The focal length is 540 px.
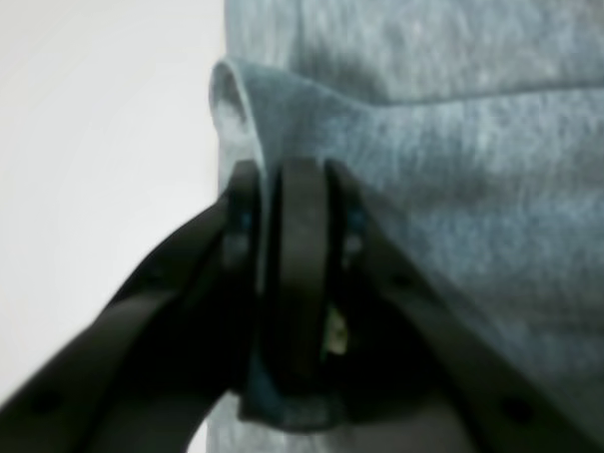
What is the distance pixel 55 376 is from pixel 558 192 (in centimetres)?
12.1

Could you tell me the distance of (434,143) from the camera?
0.141 m

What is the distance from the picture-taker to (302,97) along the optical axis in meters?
0.142

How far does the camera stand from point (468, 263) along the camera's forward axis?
5.43 inches

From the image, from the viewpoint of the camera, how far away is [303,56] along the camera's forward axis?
0.151 metres

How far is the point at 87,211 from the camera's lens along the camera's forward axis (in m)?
0.178

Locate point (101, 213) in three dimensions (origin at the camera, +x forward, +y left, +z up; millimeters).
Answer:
(176, 66, 4)

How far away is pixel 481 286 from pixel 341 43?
0.075 m

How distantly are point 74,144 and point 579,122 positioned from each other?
15.1cm

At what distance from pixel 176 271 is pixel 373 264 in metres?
0.033

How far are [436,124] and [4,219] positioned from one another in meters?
0.146

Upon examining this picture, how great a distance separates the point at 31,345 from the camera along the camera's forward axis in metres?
0.182

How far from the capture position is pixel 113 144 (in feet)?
0.578

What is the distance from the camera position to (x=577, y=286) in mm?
133

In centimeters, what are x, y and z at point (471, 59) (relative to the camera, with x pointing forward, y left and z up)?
(14.4, -4.5, 4.4)

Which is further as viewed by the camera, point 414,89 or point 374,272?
point 414,89

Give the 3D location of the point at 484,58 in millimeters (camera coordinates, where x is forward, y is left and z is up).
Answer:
(143, -48, 44)

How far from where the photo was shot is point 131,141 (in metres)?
0.175

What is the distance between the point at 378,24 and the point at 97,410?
0.405ft

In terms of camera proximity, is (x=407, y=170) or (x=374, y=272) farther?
(x=407, y=170)
